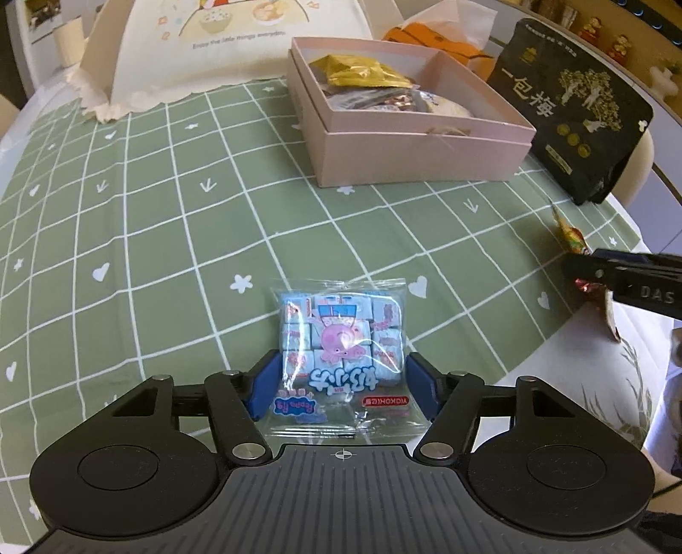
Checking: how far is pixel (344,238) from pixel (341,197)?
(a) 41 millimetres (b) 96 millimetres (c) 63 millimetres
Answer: (a) 41 millimetres
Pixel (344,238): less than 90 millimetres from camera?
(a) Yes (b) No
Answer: (b) No
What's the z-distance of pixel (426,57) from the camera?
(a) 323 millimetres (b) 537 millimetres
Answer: (a) 323 millimetres
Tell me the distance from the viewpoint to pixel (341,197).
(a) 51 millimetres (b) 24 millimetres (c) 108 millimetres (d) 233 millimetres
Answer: (d) 233 millimetres
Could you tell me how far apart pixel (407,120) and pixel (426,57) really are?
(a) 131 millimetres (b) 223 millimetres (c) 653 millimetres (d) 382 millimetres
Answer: (b) 223 millimetres
